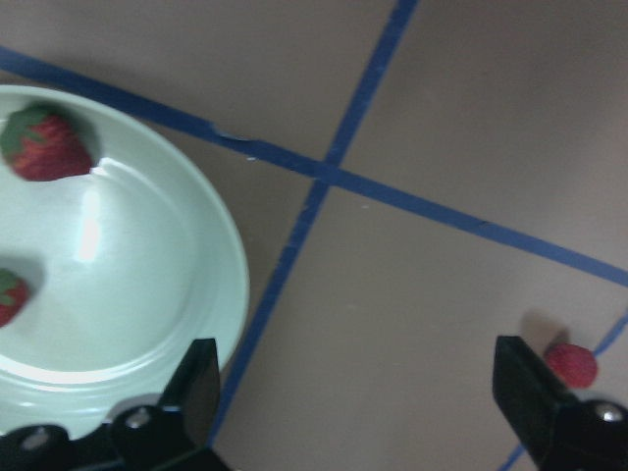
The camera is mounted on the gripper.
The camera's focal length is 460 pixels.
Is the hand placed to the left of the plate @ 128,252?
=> no
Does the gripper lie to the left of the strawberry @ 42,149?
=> no
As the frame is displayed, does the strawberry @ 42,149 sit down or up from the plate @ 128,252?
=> up
